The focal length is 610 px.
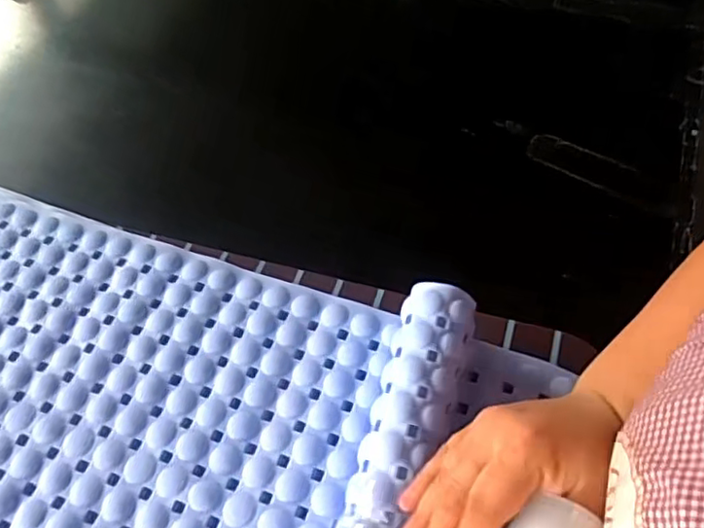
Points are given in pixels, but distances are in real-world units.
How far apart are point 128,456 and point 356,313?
206mm

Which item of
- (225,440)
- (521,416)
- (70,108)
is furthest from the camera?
(70,108)

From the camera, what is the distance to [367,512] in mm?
383

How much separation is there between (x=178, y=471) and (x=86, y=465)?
0.238 feet

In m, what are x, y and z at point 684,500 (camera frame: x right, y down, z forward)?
(0.130, 0.092, 0.232)

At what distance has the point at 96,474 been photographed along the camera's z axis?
1.553 feet

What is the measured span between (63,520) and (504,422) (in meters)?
0.33

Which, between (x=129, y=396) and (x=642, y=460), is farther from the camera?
(x=129, y=396)

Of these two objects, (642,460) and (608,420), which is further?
(608,420)

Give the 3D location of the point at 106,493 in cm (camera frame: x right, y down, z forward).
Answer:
(-17.7, 16.7, 46.4)

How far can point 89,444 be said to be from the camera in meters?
0.49

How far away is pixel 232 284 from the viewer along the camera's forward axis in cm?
55.7

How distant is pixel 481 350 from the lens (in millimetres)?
487

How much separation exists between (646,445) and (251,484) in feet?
0.94

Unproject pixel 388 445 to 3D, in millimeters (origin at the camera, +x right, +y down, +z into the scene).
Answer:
(25, 119, 402)

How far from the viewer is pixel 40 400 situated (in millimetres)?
512

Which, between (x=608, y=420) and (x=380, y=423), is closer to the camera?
(x=608, y=420)

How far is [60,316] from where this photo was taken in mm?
558

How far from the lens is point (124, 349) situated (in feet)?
1.76

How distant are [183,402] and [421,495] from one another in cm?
21.8

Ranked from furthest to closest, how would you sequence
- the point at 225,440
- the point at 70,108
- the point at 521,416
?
1. the point at 70,108
2. the point at 225,440
3. the point at 521,416

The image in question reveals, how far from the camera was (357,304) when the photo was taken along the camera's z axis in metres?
0.53

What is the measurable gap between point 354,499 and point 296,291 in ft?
0.67
